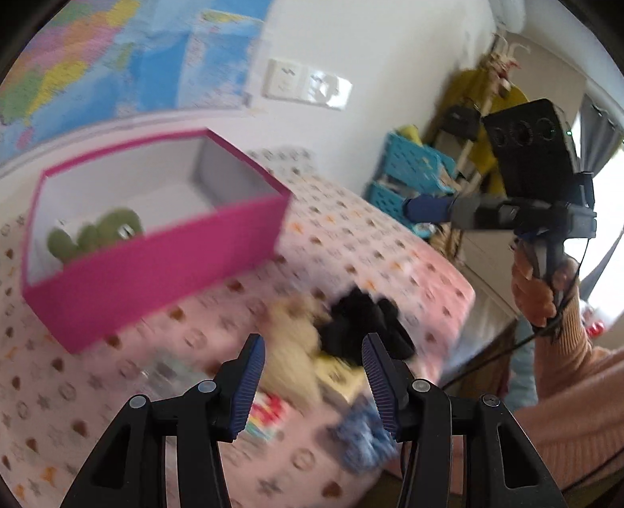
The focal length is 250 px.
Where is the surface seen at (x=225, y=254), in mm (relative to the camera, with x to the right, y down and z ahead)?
(-91, 0, 249)

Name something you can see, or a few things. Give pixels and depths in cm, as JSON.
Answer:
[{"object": "colourful packet", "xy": [268, 414], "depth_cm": 16.1}, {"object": "beige plush", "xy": [292, 338], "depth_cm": 19.7}, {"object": "blue-white cloth", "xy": [364, 434], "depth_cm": 16.5}, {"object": "pink box", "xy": [153, 266], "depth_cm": 18.1}, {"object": "green plush toy", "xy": [108, 230], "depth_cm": 20.1}]

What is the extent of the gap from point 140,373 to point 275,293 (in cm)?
17.9

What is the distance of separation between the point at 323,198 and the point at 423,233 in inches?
23.06

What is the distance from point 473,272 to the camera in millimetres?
1748

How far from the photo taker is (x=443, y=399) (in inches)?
2.33

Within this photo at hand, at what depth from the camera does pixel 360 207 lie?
52.4cm

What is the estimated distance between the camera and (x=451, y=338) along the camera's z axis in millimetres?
308

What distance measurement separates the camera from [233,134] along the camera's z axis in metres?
0.431

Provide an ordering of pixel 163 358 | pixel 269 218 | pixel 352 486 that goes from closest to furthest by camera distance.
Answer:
pixel 352 486 < pixel 163 358 < pixel 269 218

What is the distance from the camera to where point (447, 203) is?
0.153 m

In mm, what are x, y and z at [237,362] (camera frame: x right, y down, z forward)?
(-30, 43, 90)

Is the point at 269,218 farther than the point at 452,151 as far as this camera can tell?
No

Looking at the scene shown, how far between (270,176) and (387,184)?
74.0 centimetres

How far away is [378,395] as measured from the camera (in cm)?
7.7

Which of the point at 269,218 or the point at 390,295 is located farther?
the point at 390,295

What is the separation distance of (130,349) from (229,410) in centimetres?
19.4

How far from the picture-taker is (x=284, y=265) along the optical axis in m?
0.330
